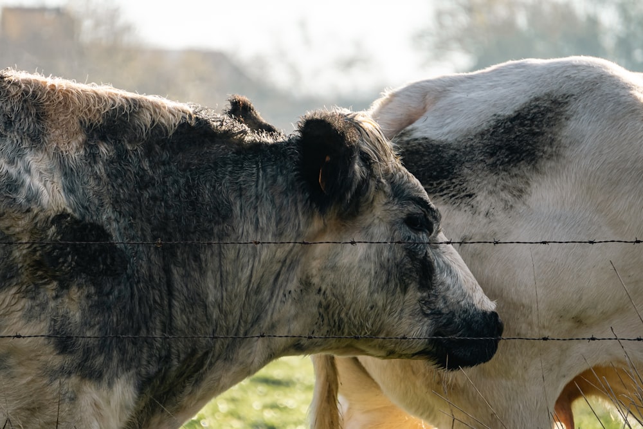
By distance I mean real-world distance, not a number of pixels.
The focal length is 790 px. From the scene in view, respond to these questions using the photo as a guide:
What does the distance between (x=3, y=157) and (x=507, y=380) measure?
2.74m

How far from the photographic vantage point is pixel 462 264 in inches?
159

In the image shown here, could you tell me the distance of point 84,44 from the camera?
46438 mm

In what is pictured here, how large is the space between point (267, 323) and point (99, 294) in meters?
0.86

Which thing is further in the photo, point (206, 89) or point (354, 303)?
point (206, 89)

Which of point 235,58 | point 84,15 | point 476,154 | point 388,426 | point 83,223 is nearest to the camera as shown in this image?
point 83,223

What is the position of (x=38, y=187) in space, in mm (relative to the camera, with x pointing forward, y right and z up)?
(3236, -1165, 111)

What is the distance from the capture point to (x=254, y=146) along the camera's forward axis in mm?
3912

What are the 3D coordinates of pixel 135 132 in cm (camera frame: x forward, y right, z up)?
(367, -87, 38)

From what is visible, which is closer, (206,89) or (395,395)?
(395,395)

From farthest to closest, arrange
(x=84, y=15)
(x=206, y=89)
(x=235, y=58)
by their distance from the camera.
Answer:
(x=235, y=58), (x=206, y=89), (x=84, y=15)

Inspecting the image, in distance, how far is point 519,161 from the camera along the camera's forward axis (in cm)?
438

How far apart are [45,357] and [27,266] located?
375 millimetres

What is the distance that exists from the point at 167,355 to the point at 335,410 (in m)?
1.60

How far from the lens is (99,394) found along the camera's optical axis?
330cm

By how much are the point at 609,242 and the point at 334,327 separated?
1496 mm

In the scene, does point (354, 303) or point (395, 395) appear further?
point (395, 395)

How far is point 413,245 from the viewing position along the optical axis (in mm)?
3916

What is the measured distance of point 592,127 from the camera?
435 centimetres

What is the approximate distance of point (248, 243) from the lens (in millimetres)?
3645

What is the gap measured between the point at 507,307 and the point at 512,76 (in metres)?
1.49

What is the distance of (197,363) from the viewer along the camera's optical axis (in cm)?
368

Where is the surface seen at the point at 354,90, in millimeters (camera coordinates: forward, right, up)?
(66688, 2806, 10516)
